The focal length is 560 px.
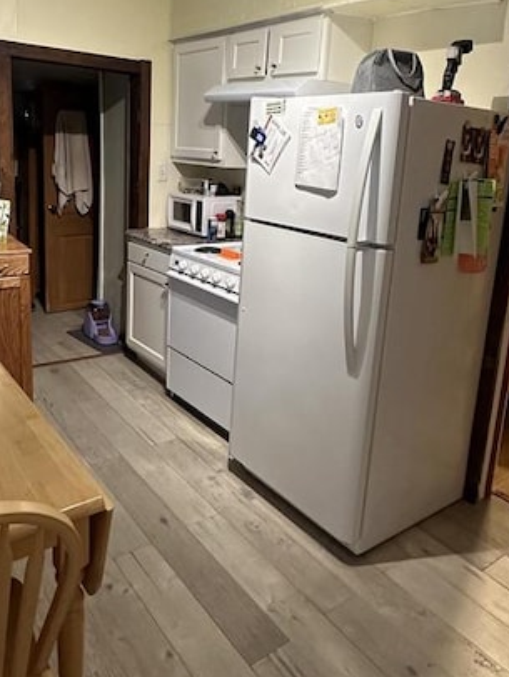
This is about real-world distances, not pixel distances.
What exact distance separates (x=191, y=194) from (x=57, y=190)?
1.70 metres

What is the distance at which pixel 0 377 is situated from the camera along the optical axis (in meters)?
1.71

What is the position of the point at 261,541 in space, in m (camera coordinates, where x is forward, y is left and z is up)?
(2.31, -0.02, -0.75)

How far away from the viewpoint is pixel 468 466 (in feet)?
8.63

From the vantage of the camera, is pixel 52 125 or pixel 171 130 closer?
pixel 171 130

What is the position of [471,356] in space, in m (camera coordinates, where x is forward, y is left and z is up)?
(2.39, -0.88, -0.04)

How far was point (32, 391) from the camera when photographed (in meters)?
3.15

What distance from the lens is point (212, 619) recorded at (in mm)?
1949

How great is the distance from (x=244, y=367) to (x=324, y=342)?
0.52 meters

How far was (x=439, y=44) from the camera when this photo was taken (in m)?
2.36

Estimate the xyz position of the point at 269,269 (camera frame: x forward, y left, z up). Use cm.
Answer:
(227, -6, 30)

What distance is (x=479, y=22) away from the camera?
2210 mm

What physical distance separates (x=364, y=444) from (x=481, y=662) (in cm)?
69

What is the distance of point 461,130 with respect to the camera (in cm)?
191

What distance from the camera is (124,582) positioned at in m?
2.06

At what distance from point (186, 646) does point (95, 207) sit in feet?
12.2

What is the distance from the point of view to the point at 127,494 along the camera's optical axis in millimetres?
2496

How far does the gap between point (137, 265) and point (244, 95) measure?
4.19ft

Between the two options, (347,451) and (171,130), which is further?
(171,130)

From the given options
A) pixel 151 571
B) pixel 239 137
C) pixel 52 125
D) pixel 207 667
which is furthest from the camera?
pixel 52 125

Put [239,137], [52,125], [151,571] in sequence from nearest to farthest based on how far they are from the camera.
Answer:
1. [151,571]
2. [239,137]
3. [52,125]

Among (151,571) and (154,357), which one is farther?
(154,357)

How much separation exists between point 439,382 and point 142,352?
1961 millimetres
